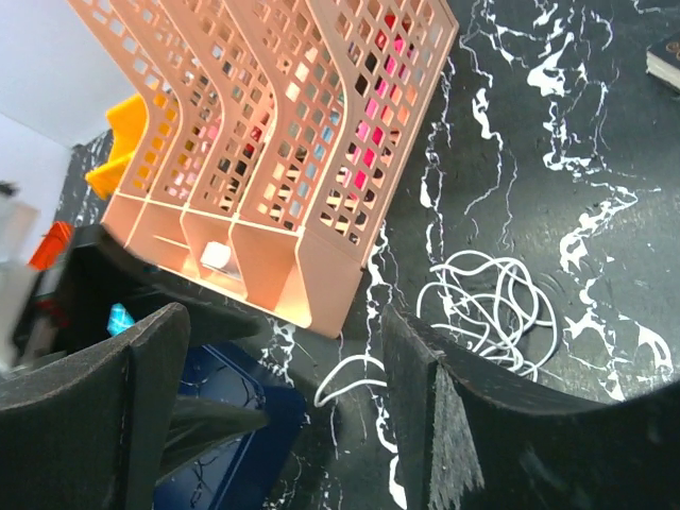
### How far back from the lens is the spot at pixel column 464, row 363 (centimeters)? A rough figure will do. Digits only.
9

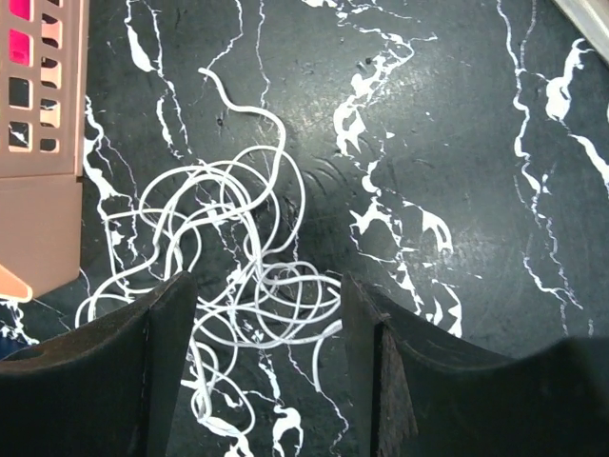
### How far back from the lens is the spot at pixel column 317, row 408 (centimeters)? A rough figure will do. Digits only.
26

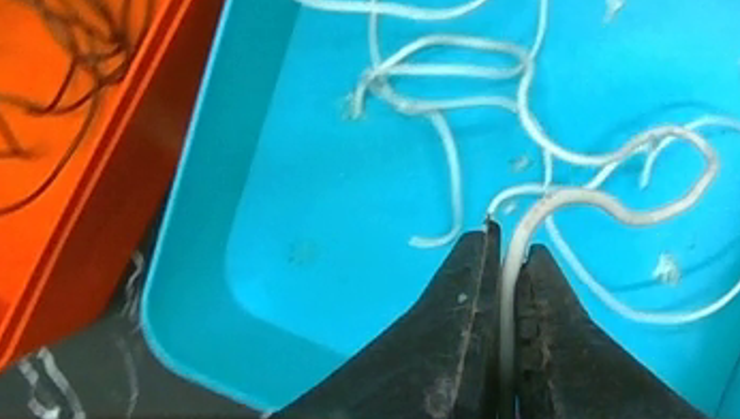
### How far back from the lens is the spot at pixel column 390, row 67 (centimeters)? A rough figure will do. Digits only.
32

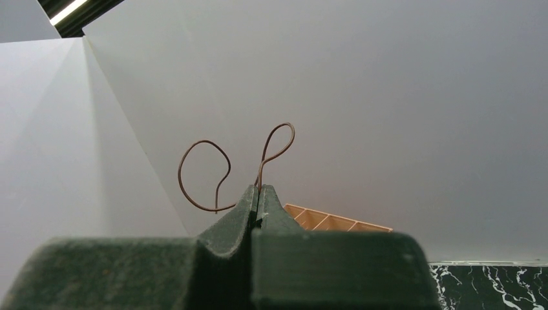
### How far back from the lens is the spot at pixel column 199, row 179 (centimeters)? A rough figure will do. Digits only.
102

